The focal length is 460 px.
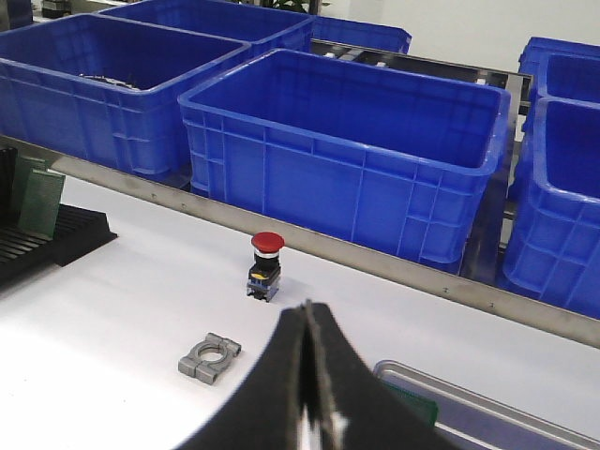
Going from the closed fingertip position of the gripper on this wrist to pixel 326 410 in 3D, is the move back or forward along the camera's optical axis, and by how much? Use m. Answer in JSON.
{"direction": "back", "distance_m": 0.045}

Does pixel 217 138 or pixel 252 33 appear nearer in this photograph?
pixel 217 138

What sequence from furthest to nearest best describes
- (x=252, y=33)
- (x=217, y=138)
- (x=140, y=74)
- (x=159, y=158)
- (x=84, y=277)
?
1. (x=252, y=33)
2. (x=140, y=74)
3. (x=159, y=158)
4. (x=217, y=138)
5. (x=84, y=277)

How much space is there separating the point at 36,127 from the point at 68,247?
329 mm

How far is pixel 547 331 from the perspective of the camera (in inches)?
21.10

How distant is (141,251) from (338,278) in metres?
0.257

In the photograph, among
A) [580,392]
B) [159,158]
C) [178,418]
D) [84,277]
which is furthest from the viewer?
[159,158]

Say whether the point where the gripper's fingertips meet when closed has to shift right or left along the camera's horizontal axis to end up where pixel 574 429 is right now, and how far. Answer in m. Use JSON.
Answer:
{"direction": "right", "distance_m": 0.245}

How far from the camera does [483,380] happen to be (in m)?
0.462

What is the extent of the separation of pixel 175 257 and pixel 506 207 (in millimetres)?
476

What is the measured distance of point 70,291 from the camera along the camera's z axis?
20.16 inches

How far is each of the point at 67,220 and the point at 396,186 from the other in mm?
407

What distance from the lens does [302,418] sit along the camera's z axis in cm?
7.6

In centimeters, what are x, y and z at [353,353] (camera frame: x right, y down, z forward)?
(1.0, 2.6, 8.7)

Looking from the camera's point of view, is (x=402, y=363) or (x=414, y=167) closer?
(x=402, y=363)

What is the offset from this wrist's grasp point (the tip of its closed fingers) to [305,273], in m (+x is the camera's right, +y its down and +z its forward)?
(0.001, 0.043, 0.473)

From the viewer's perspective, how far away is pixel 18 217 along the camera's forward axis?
22.56 inches

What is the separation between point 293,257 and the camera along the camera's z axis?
620mm

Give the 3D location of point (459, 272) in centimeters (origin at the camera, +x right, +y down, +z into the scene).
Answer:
(19.4, 7.1, 57.2)

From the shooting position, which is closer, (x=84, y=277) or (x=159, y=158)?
(x=84, y=277)

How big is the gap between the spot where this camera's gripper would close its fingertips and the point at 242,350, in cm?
36.7

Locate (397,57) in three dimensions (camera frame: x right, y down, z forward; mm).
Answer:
(265, -444, 1300)

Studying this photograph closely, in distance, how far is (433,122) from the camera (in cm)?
75.4

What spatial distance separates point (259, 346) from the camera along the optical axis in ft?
1.547

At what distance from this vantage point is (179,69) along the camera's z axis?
3.185ft

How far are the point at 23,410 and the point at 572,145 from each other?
2.445 ft

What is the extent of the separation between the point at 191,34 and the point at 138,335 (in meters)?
0.662
